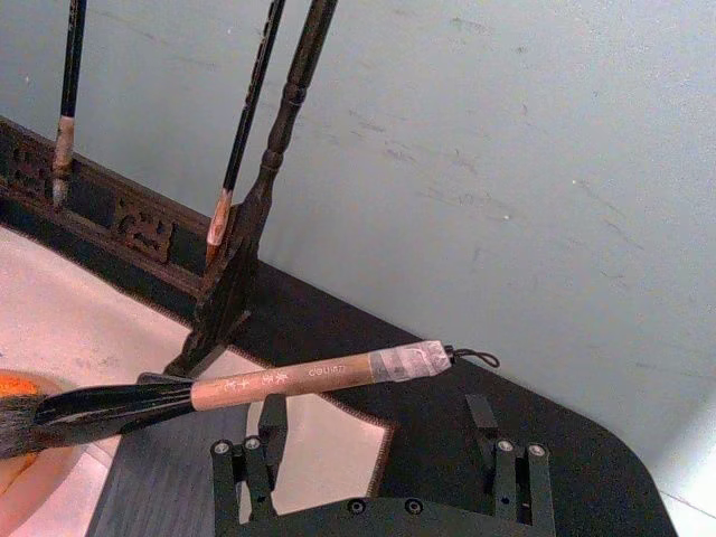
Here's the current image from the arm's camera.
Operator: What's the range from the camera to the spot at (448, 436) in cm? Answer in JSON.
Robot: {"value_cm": 35.3}
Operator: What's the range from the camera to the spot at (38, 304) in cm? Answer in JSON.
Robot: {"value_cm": 31.5}
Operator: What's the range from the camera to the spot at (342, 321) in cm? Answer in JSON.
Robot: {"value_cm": 44.3}
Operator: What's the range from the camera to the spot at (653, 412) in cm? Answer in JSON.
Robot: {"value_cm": 43.2}
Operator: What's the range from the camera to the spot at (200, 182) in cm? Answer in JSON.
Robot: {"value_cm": 48.3}
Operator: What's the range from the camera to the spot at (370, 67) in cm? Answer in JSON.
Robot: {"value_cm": 39.5}
